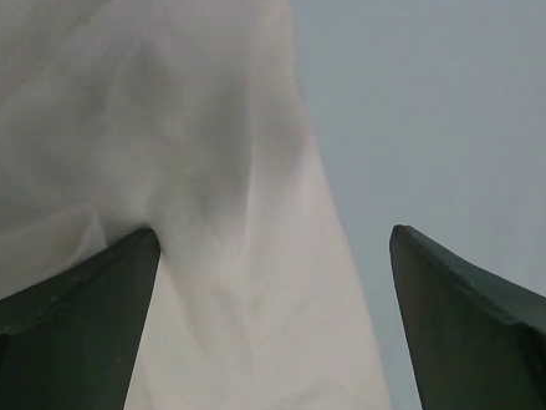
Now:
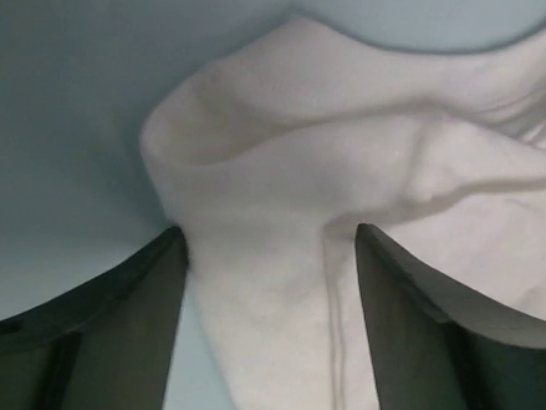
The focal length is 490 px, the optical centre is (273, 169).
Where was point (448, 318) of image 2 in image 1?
on the gripper
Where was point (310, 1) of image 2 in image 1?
out of view
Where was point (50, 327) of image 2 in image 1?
on the gripper
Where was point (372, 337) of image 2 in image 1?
on the gripper
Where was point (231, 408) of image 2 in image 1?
out of view
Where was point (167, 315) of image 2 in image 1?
on the gripper
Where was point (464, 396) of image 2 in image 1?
on the gripper
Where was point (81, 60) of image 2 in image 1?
out of view
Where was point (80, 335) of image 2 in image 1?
on the gripper
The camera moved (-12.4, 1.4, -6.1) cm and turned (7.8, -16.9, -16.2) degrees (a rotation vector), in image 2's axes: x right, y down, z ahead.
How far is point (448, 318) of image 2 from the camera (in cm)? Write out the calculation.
Match in image 1: it moves with the camera, so can't triangulate
Depth ≈ 7.8 cm
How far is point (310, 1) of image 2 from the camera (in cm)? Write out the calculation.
Match in image 1: out of view, so can't triangulate
Depth ≈ 13.4 cm
